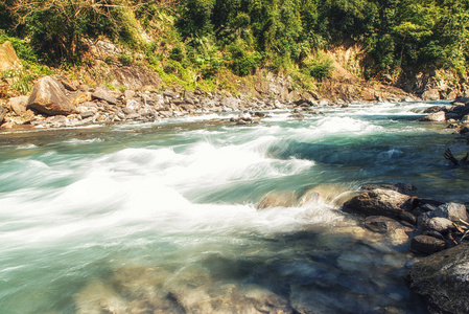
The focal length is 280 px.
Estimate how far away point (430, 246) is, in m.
2.627
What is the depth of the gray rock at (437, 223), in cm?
288.1
